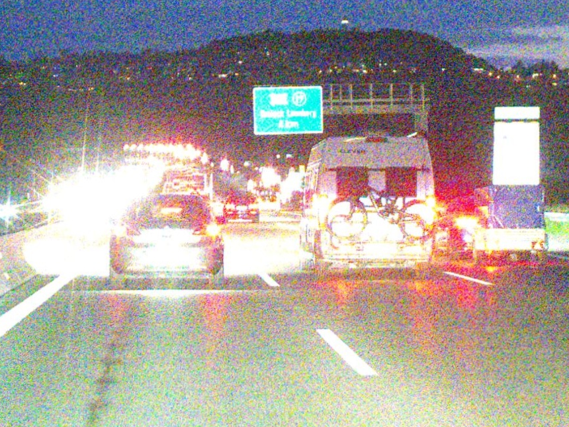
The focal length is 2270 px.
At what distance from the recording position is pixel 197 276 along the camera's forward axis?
3382 centimetres

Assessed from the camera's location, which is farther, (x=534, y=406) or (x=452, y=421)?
(x=534, y=406)

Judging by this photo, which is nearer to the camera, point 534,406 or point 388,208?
point 534,406

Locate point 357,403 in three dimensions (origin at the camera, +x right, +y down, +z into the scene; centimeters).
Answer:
(52, 134, 1616)

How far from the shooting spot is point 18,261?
34.9 meters

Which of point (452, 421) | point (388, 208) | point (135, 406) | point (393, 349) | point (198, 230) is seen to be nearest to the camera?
point (452, 421)

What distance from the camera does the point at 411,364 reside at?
1942 centimetres

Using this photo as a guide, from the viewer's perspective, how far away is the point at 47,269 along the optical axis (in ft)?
127

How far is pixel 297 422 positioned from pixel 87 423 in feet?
4.49

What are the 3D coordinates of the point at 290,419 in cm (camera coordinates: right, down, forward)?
(4, 135, 1499)

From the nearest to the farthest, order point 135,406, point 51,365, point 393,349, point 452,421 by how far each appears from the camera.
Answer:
point 452,421 → point 135,406 → point 51,365 → point 393,349

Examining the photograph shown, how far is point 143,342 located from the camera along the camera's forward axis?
2213 centimetres

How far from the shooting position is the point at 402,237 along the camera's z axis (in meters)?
37.6

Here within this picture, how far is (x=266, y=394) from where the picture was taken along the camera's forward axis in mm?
16799

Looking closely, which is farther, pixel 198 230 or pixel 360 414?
pixel 198 230

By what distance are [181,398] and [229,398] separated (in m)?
0.35

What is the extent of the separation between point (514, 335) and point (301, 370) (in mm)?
5118

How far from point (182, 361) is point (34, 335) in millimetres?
3655

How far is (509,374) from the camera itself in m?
18.6

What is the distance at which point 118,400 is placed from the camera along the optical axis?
16.3 m

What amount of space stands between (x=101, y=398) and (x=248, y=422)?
1.94 m

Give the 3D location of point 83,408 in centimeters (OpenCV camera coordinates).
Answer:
(-139, 134, 1562)

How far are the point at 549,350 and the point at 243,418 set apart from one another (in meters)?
6.63
